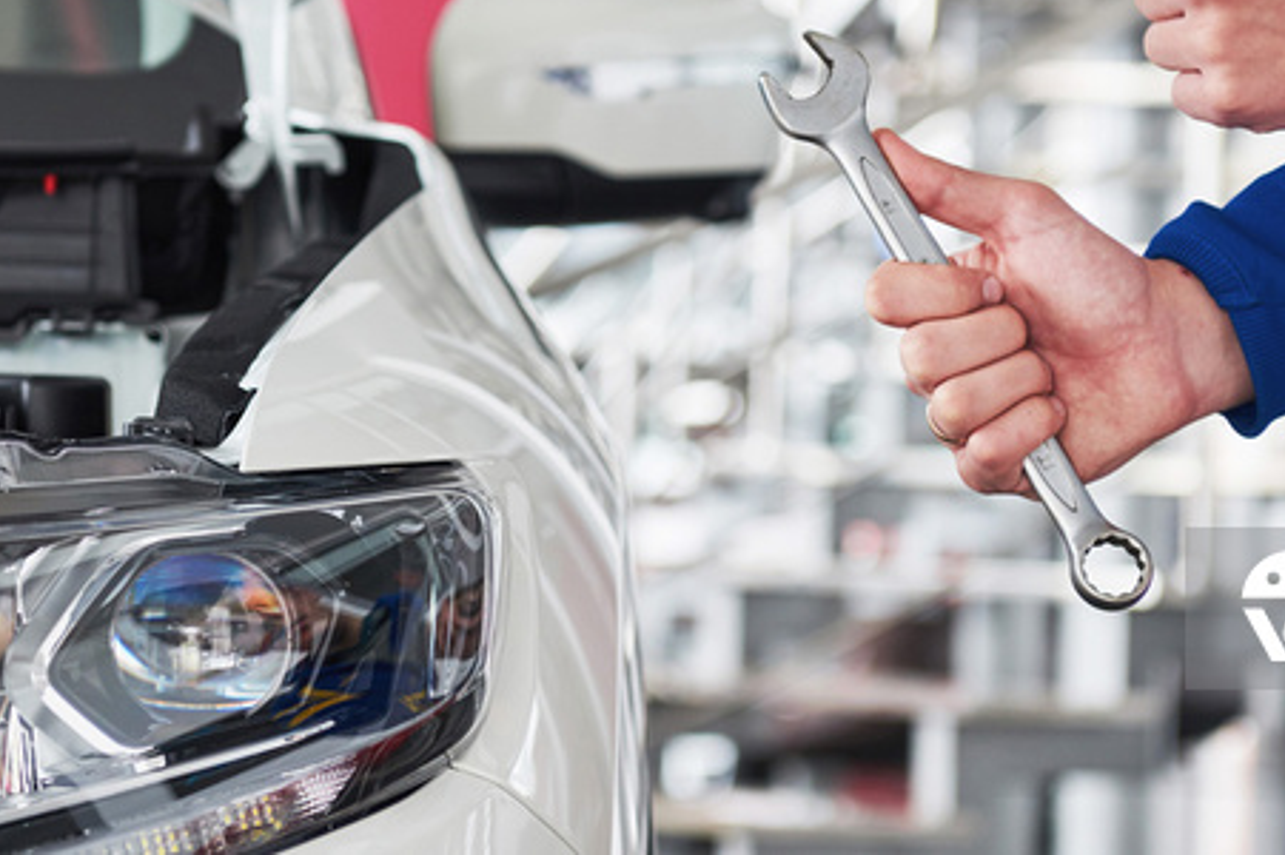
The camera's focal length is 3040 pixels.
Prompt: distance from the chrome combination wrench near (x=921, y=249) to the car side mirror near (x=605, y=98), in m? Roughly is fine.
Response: about 0.4 m

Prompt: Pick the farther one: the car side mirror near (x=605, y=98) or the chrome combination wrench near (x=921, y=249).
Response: the car side mirror

